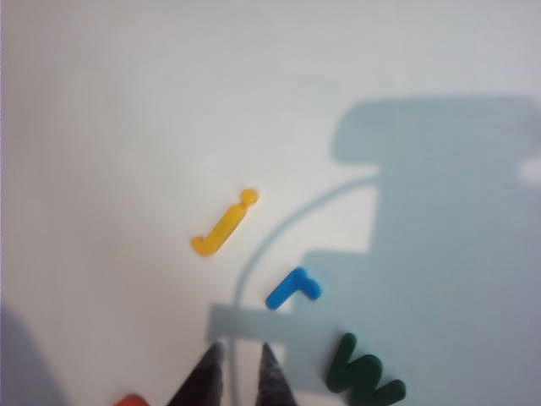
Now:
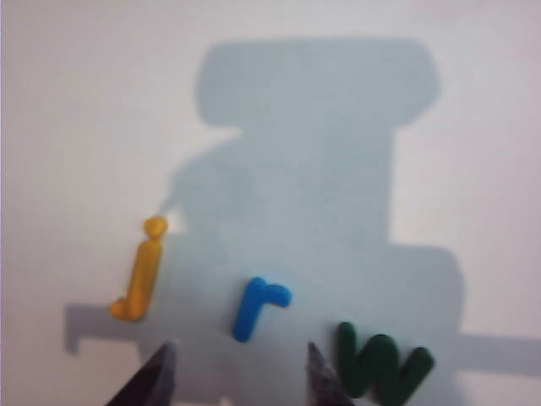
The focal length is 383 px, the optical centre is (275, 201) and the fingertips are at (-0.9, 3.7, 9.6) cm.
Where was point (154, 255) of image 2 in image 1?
[237, 217]
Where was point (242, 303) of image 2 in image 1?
[281, 283]
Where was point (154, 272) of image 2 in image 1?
[232, 229]
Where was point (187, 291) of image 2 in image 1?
[248, 254]
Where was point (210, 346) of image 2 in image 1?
[246, 303]
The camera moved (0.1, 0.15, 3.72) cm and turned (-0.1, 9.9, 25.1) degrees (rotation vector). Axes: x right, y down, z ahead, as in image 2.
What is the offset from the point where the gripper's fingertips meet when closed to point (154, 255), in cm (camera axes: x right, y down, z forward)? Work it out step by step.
Match in image 1: (237, 217)
Lens distortion: small
Corrected for the turn = (237, 217) rotated by (0.1, -9.9, -25.1) degrees = (181, 246)
Shift in x = 181 - 154 = 27 px
Pixels from centre = 181 - 275 = -94 px
Depth = (focal length · move right - pixels from centre · move ahead) / shift = (383 · 0.1 - (-94) · 3.72) / 27 = (38.3 - (-349.68)) / 27 = 387.98 / 27 = 14.4 cm
Right of the camera = (x - centre x) · depth / focal length = (154 - 275) · 14.4 / 383 = -4.5 cm
Down from the camera = (y - centre y) · depth / focal length = (255 - 201) · 14.4 / 383 = 2.0 cm
Offset = (right, down, depth) - fingertips = (-4.5, 2.0, 14.4) - (-0.9, 3.7, 9.6) = (-3.6, -1.7, 4.8) cm
If I closed now, would that point be between the fingertips? no
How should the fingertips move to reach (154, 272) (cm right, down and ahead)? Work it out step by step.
Match in image 1: (232, 229)
Lens distortion: small
Corrected for the turn = (232, 229) rotated by (0.1, -9.9, -25.1) degrees = (182, 260)
Shift in x = 182 - 154 = 28 px
Pixels from centre = 182 - 275 = -93 px
Depth = (focal length · move right - pixels from centre · move ahead) / shift = (383 · 0.1 - (-93) · 3.72) / 28 = (38.3 - (-345.96)) / 28 = 384.26 / 28 = 13.7 cm
Right of the camera = (x - centre x) · depth / focal length = (154 - 275) · 13.7 / 383 = -4.3 cm
Down from the camera = (y - centre y) · depth / focal length = (272 - 201) · 13.7 / 383 = 2.5 cm
Offset = (right, down, depth) - fingertips = (-4.3, 2.5, 13.7) - (-0.9, 3.7, 9.6) = (-3.4, -1.2, 4.1) cm
If I closed now, would that point be between the fingertips? no
